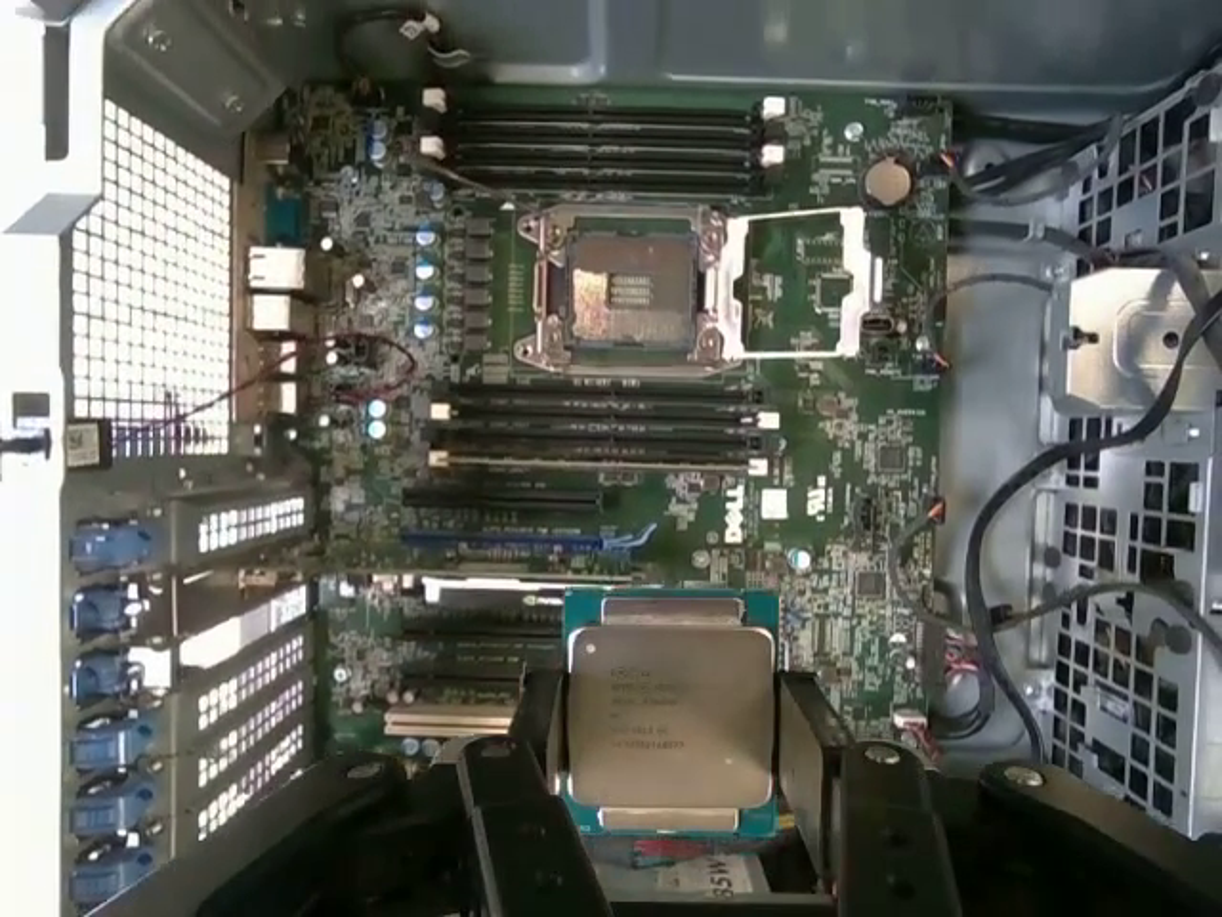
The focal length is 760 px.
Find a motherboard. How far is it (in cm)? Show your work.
Position in the image: (621, 316)
Edge pixels: (312, 420), (936, 420)
Apparent span = 936 - 312 = 624 px
Physical span ≈ 28.6 cm
Distance = focal length × physical span / apparent span = 760 × 28.6 / 624 = 34.8 cm
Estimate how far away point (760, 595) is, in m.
0.166
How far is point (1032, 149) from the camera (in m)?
0.358
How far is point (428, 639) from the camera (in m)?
0.344
